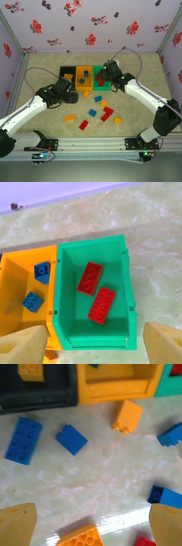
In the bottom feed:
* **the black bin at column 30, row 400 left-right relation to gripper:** left
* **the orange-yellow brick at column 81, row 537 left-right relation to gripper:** left
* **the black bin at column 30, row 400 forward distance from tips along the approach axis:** 5.5 in
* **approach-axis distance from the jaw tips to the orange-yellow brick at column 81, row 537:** 2.5 in
